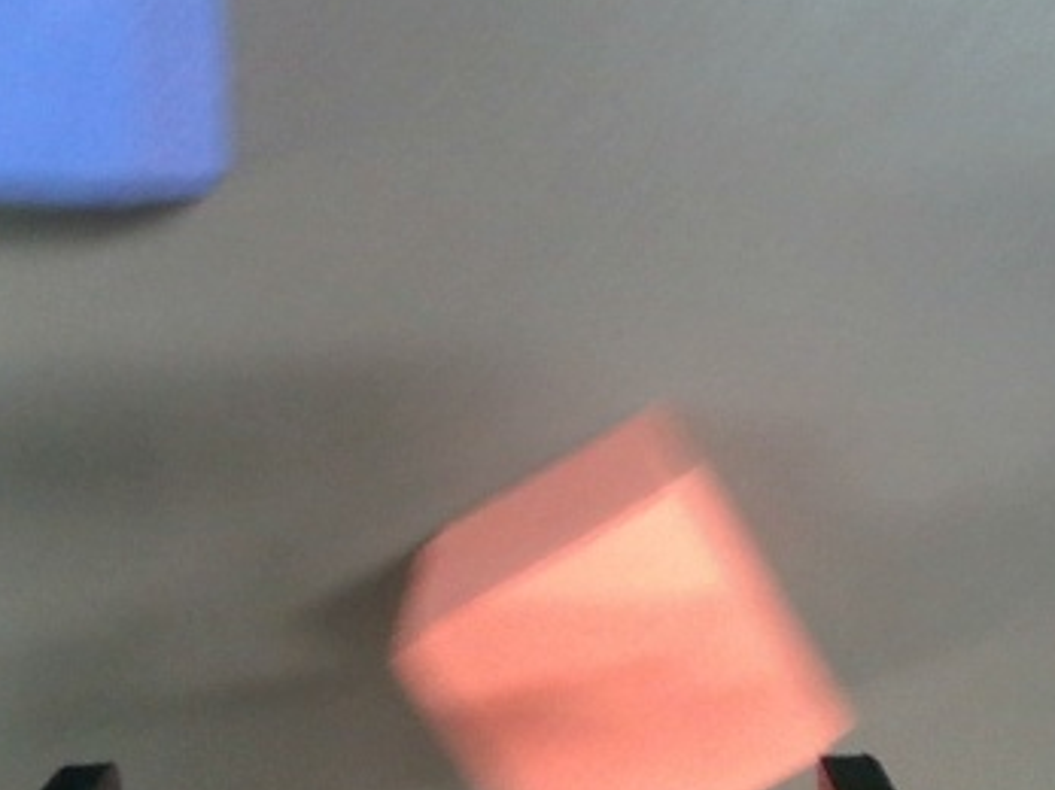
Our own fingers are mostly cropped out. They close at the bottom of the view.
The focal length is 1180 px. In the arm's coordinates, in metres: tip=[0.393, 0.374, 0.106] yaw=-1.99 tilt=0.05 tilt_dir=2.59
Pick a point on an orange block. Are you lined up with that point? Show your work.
Orange block: at (624, 648)
Going straight down, the gripper lands at: (493, 639)
Error right in the image ≈ 0.024 m
Error up in the image ≈ -0.001 m
Image right, in the arm's axes = (cos(yaw), sin(yaw)) = (cos(-1.99), sin(-1.99)) = (-0.407, -0.913)
Image up, in the arm's axes = (-sin(yaw), cos(yaw)) = (0.913, -0.407)
Move = error right * image right + error up * image up = 0.024 * (-0.407, -0.913) + (-0.001) * (0.913, -0.407) = (-0.011, -0.022) m
New position = tip + move = (0.393, 0.374) + (-0.011, -0.022) = (0.382, 0.352) m
Length of the move = sqrt((-0.011)^2 + (-0.022)^2) = 0.025 m
Lined up (within 0.02 m)? 0.025 >= 0.02, so no
